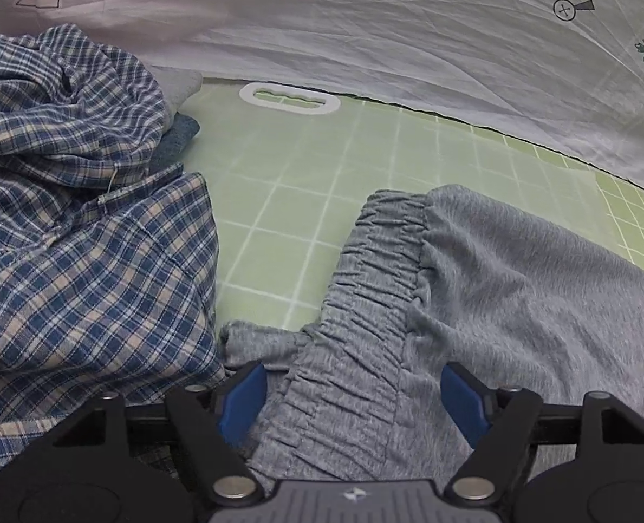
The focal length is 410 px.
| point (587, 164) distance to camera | 391 mm |
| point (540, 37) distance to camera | 349 mm |
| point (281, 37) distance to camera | 383 mm |
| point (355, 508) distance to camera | 54 mm |
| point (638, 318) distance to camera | 210 mm |
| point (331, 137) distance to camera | 330 mm |
